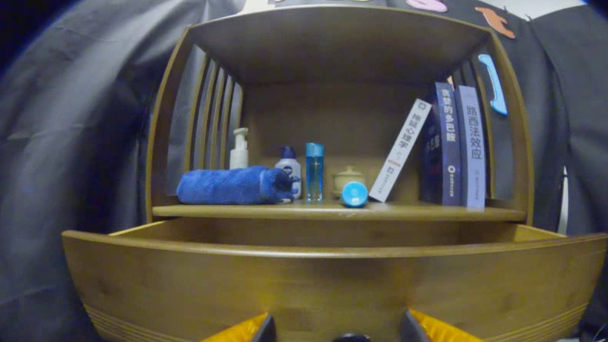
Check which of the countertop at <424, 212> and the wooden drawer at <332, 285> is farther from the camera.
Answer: That's the countertop.
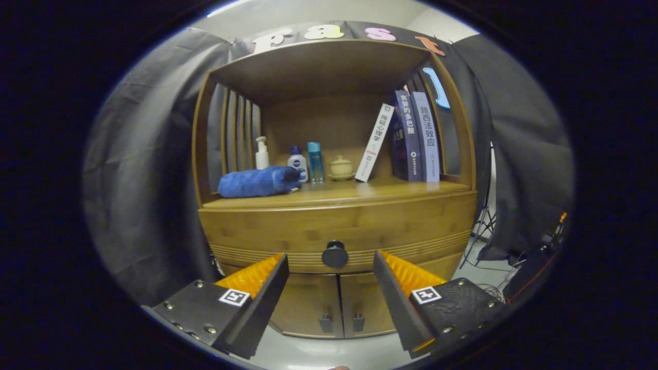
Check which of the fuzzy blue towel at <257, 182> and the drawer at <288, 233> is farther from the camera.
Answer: That's the fuzzy blue towel.
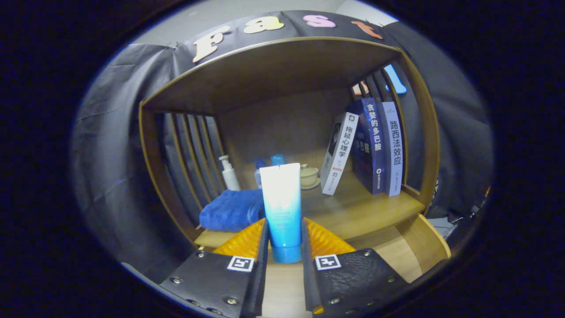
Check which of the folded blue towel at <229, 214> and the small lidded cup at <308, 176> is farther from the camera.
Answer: That's the small lidded cup.
